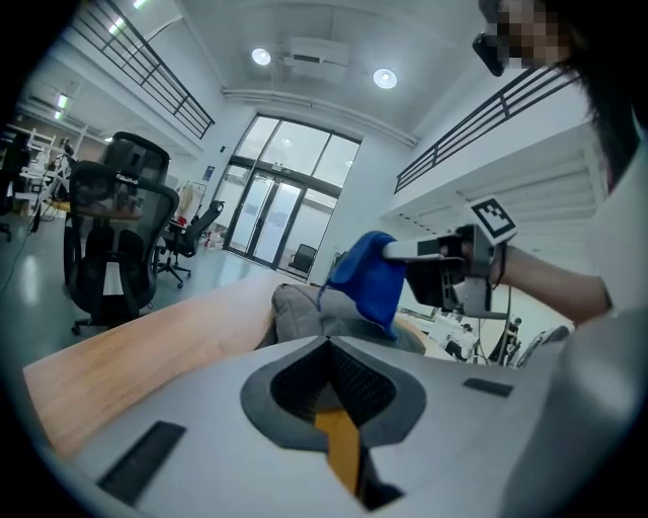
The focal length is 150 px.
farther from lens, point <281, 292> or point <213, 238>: Point <213, 238>.
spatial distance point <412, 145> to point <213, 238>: 6.18 meters.
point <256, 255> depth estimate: 4.09 meters.
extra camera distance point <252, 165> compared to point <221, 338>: 3.65 meters.
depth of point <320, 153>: 4.00 meters.
